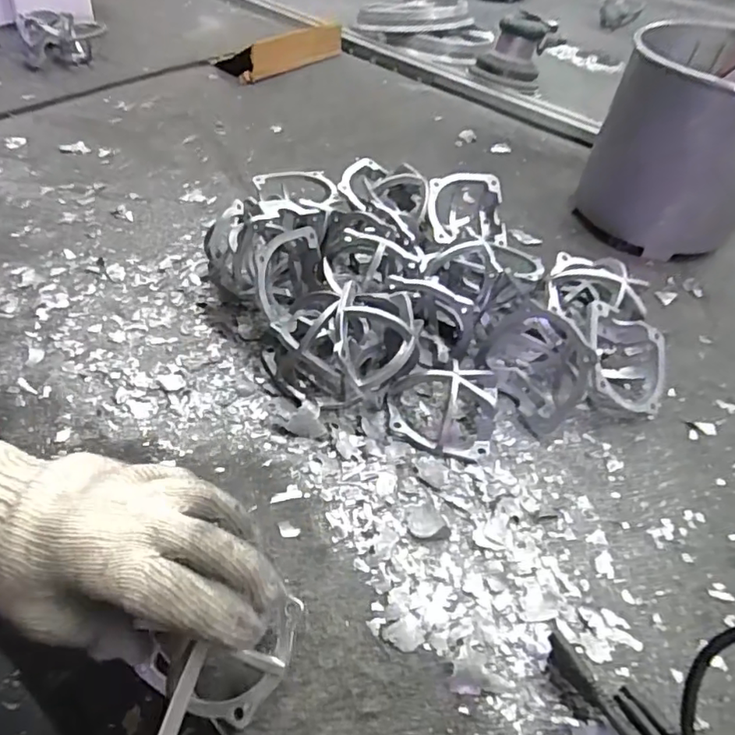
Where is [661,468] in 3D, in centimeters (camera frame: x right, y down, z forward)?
(21.2, 7.6, 46.8)

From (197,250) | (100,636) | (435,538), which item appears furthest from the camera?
(197,250)

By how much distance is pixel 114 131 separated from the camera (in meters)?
0.729

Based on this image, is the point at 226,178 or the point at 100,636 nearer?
the point at 100,636

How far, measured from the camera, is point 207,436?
1.346 feet

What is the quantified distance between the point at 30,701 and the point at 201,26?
45.23 inches

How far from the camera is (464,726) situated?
311mm

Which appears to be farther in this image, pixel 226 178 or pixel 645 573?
pixel 226 178

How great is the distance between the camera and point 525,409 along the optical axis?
1.568ft

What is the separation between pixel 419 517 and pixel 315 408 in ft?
0.353

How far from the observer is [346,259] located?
59.0 centimetres

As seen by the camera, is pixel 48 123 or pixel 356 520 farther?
pixel 48 123

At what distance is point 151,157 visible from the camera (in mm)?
690

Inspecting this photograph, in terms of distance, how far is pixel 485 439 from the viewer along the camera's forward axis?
0.447 m

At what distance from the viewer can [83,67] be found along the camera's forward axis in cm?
86.0

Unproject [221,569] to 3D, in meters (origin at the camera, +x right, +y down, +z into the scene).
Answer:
(-0.074, 0.100, 0.273)

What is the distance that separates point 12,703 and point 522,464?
40.6 centimetres

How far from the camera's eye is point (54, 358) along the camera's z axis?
1.418ft

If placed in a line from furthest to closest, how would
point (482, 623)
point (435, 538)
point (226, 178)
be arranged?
point (226, 178) → point (435, 538) → point (482, 623)

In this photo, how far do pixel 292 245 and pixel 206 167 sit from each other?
0.265 metres

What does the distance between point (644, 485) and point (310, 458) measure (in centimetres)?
24.3

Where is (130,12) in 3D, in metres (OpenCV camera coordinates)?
(-0.466, -0.693, 1.054)

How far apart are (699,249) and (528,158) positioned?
25.4cm
